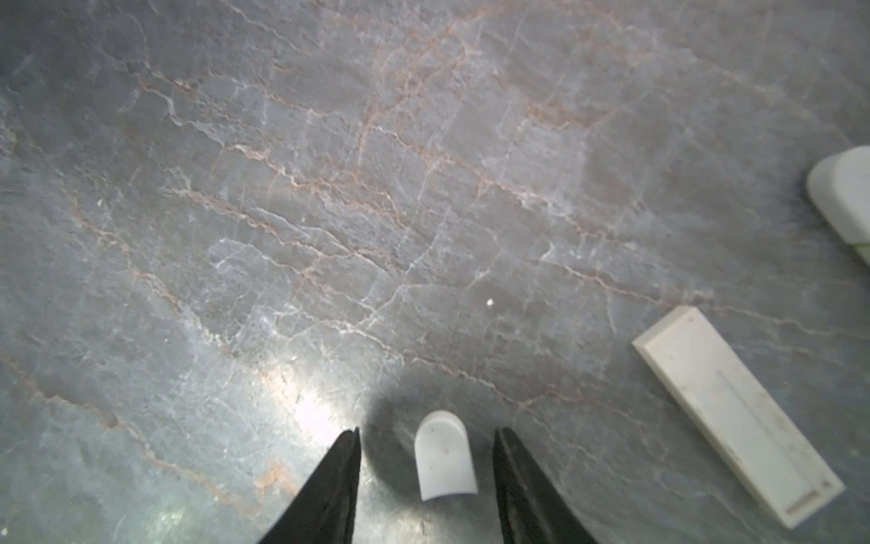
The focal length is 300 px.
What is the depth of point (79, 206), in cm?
12.1
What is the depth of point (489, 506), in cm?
9.6
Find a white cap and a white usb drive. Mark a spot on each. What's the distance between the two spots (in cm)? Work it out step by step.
White cap: at (444, 457), depth ≈ 9.3 cm
White usb drive: at (734, 414), depth ≈ 8.3 cm
Offset across the image ≈ 8.1 cm
Depth offset = 9.3 − 8.3 = 1.0 cm
Total distance = √(offset across the image² + depth offset²) = √(8.1² + 1.0²) = 8.2 cm
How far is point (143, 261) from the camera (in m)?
0.12
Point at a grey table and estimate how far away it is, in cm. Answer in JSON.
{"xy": [330, 188], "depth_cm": 10.8}
